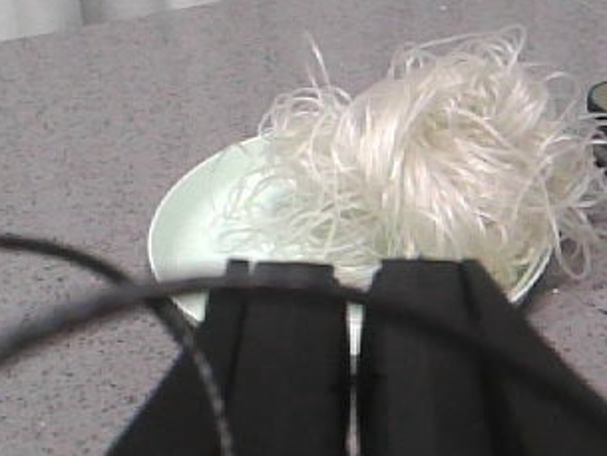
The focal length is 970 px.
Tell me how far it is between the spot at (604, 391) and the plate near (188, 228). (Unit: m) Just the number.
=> 0.205
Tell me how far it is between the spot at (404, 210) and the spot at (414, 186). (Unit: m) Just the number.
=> 0.010
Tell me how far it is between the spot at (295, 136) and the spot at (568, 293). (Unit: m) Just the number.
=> 0.140
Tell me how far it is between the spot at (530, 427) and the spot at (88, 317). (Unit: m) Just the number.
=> 0.089
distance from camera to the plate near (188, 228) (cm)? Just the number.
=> 47.4
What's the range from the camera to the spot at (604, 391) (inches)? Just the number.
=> 14.8
